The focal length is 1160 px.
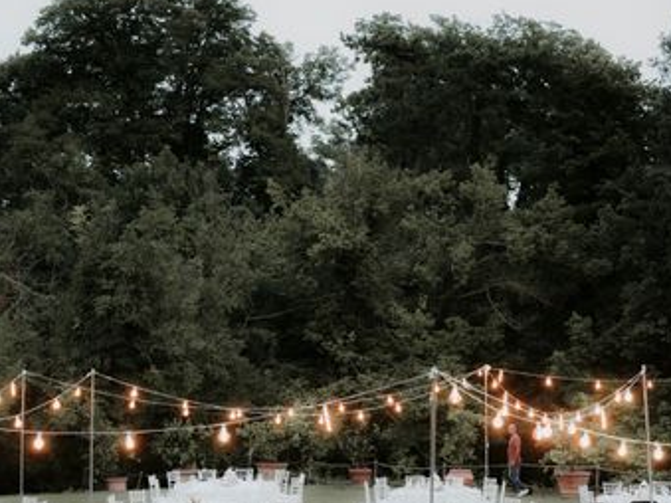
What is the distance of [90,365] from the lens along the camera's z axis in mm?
29372

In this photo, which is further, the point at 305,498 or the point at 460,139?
the point at 460,139

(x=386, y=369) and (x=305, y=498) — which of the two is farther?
(x=386, y=369)

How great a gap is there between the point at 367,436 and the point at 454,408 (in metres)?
2.52

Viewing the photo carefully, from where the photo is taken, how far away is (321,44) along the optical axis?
129 ft

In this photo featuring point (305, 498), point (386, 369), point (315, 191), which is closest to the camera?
point (305, 498)

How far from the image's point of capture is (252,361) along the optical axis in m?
34.1

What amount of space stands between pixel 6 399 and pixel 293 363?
9.71 meters

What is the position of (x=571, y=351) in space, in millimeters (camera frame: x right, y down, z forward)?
(6304, 2670, 30712)

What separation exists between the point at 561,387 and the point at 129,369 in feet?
38.0

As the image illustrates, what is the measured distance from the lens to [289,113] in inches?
1523

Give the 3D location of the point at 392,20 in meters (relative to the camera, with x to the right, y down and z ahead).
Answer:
(1.83, -7.30, 37.29)

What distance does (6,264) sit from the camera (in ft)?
99.6

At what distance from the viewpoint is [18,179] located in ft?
114

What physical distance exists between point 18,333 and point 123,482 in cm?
441

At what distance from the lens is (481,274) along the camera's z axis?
33519 millimetres

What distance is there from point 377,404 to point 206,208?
7535 millimetres

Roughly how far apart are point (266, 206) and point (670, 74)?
14069 mm

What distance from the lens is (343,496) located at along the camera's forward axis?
26714 millimetres

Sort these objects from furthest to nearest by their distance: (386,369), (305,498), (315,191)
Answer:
(315,191)
(386,369)
(305,498)

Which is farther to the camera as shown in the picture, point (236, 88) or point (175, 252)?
point (236, 88)

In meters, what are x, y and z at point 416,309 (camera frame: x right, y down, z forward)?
(2.29, 1.65, 32.56)

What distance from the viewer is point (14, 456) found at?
2947 centimetres
